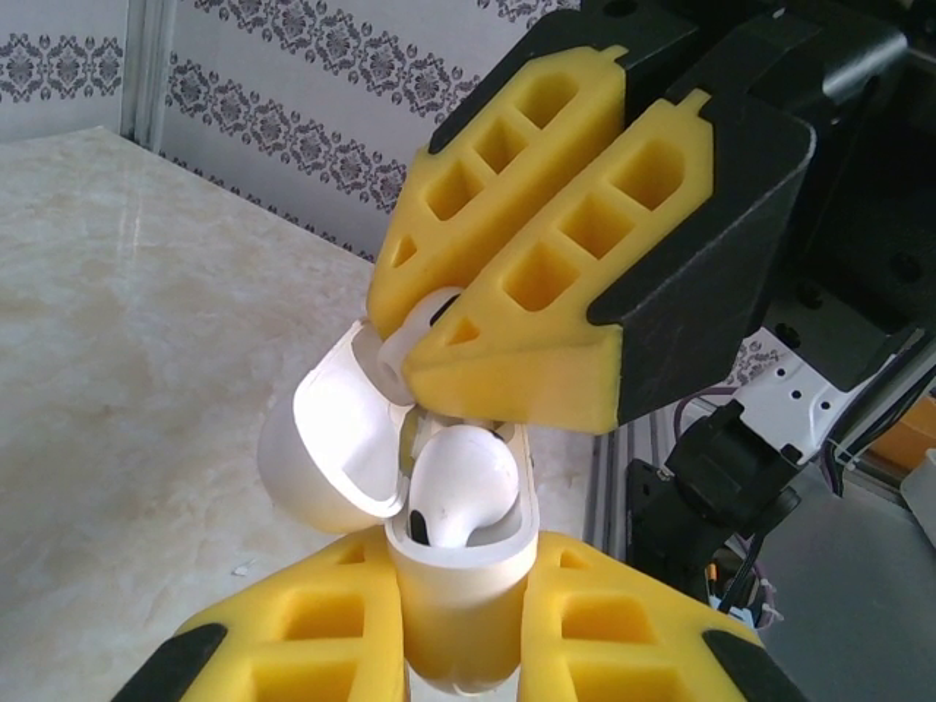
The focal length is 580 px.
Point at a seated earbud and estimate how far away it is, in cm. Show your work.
Position in the image: (465, 490)
Edge pixels: (463, 424), (463, 547)
Size in the image = 547 - 424 = 123 px
Real size: about 1.6 cm
Depth = focal length * real size / size in the image = 580 * 1.6 / 123 = 7.5 cm
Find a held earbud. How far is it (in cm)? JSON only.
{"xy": [421, 318], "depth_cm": 10.6}
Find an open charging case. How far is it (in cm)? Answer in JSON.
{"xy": [454, 593], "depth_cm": 7.3}
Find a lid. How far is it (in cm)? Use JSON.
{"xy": [325, 448], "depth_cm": 7.3}
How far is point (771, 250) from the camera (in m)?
0.087
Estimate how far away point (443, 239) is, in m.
0.106
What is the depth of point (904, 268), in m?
0.099
